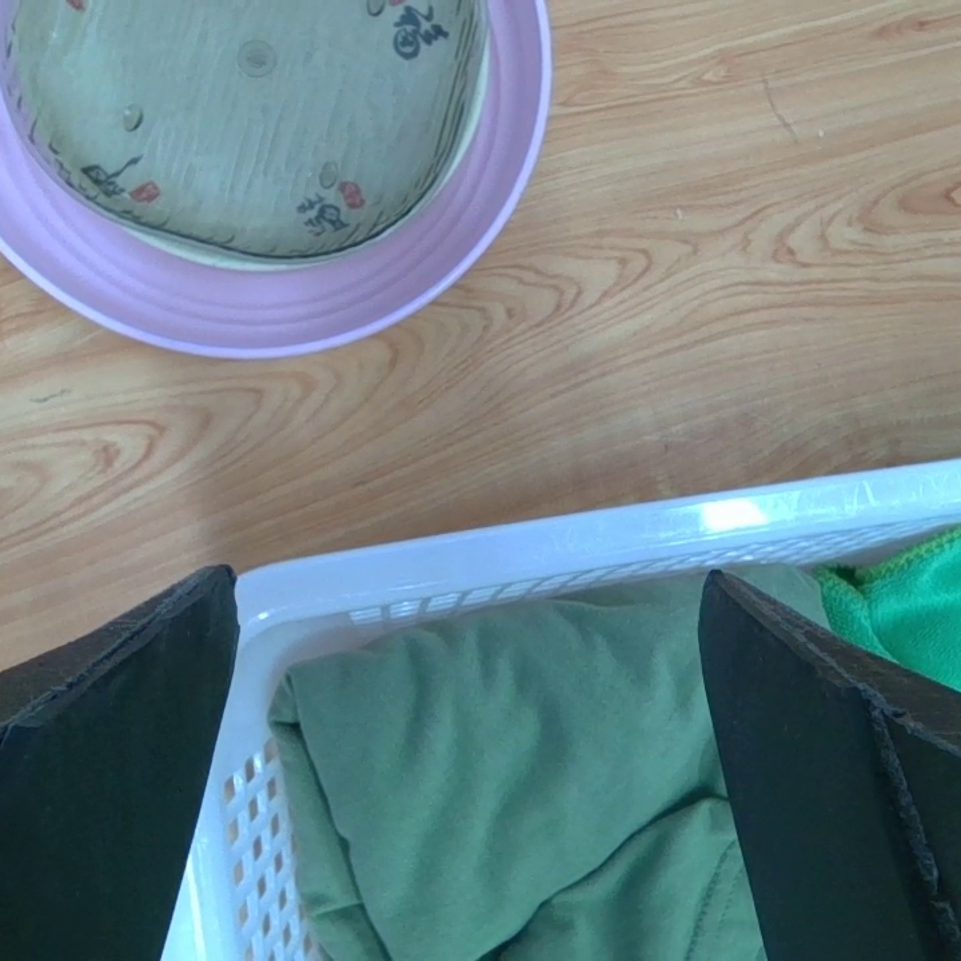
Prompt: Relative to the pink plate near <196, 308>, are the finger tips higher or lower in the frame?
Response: Lower

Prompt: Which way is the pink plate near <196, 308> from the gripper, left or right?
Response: Left

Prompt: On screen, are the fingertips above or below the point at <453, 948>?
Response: Above

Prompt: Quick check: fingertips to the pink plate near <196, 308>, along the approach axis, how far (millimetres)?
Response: 139 millimetres

